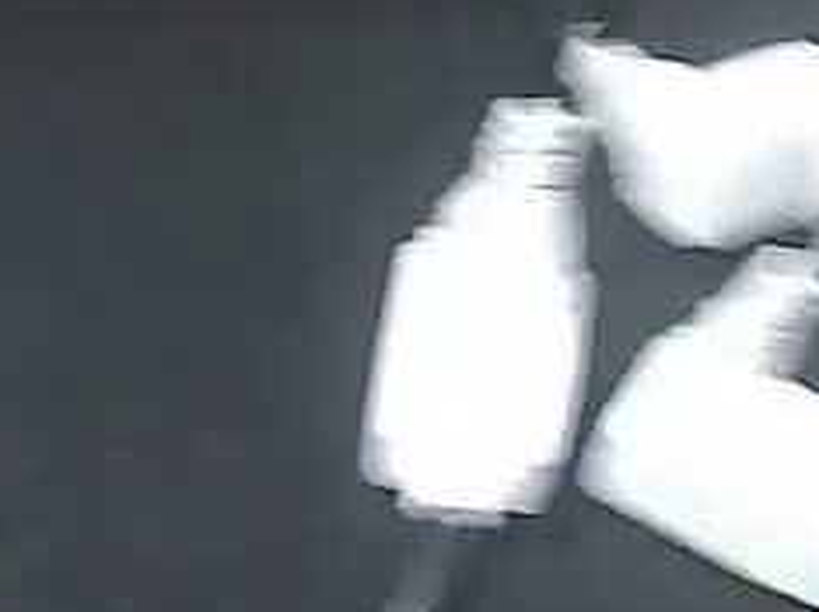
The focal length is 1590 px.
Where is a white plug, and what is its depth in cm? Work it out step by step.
Position in the image: (491, 292)
Edges: (387, 295), (591, 326)
Apparent size = sqrt((591 - 387)^2 + (326 - 295)^2) = 206 px
Actual size ≈ 3.7 cm
Depth = focal length * actual size / apparent size = 1590 * 3.7 / 206 = 28.6 cm
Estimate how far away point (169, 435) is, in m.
0.279
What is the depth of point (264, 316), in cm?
29.6
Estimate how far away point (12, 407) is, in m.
0.281
